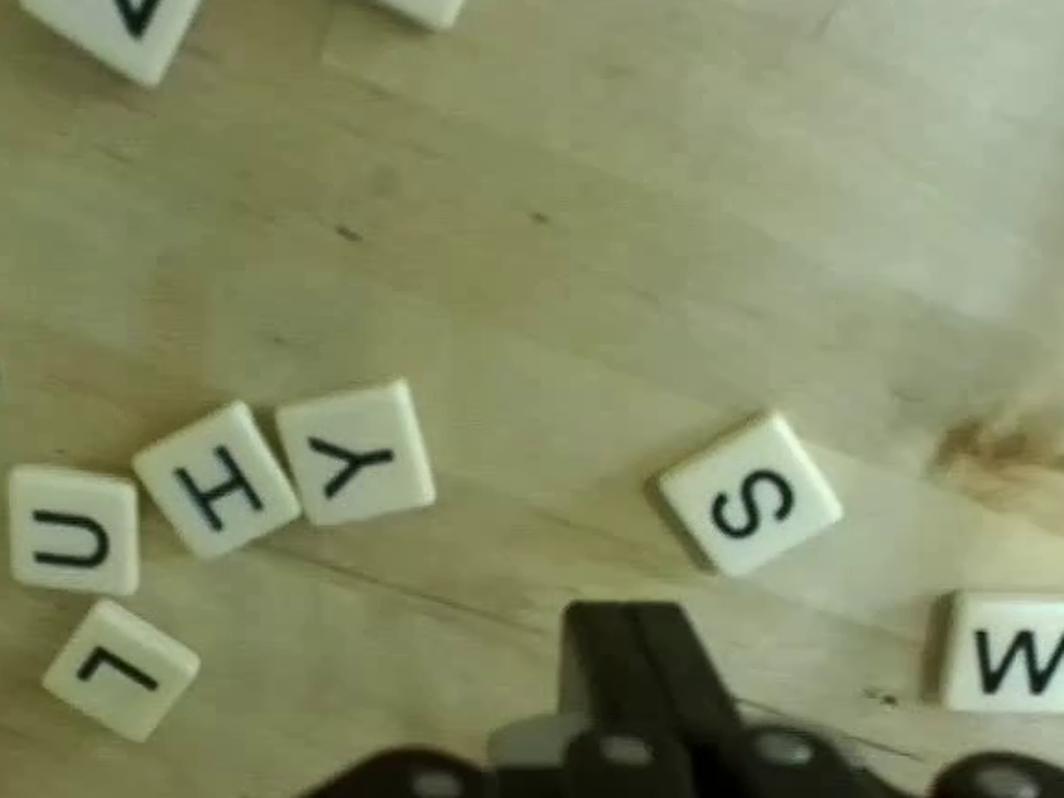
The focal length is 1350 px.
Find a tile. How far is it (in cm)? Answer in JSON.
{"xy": [753, 498], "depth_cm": 19.1}
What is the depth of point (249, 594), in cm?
20.7
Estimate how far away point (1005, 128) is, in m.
0.17
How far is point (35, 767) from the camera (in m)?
0.23
